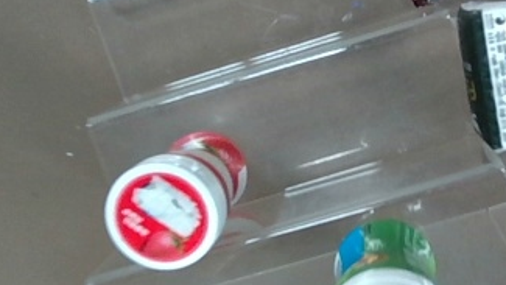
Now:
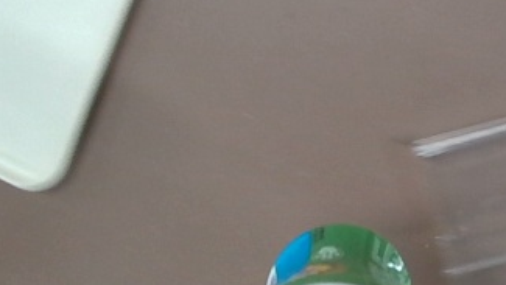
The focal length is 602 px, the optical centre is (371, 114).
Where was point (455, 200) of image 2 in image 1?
[147, 57]
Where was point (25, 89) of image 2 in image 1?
out of view
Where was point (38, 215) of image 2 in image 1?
out of view
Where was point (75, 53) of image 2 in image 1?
out of view
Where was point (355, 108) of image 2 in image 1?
out of view
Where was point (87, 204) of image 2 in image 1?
out of view
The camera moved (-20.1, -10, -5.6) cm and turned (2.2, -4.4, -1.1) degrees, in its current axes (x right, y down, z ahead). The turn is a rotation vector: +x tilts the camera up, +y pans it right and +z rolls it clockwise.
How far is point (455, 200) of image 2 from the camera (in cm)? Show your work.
In image 1: (147, 57)
Lens distortion: small
Corrected for the turn = (147, 57) rotated by (-2.2, 4.4, 1.1) degrees = (200, 78)
Disparity in x = 200 - 455 = -255 px
Pixels from centre = 200 - 371 = -171 px
Depth = (focal length * move right - pixels from centre * move ahead) / disparity = (602 * (-20.1) - (-171) * (-5.6)) / (-255) = (-12100.2 - 957.6) / (-255) = -13057.8 / (-255) = 51.2 cm
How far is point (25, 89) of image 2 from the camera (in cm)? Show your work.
In image 1: out of view, so can't triangulate
Depth: about 52.0 cm
